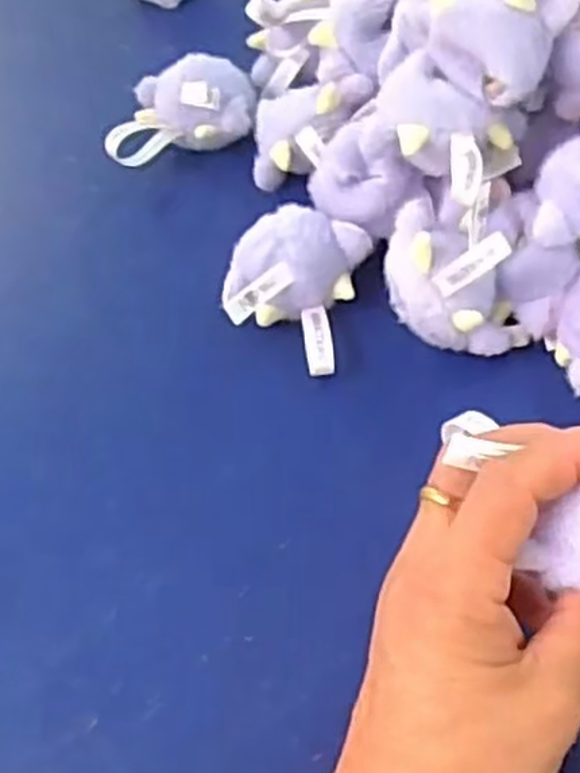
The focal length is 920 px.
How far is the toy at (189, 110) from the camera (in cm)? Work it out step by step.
Endpoints: (104, 137), (256, 103)
Physical size ≈ 8.7 cm
Apparent size = √((256 - 104)² + (137 - 103)²) = 156 px
Depth = focal length · physical size / apparent size = 920 · 8.7 / 156 = 51.3 cm
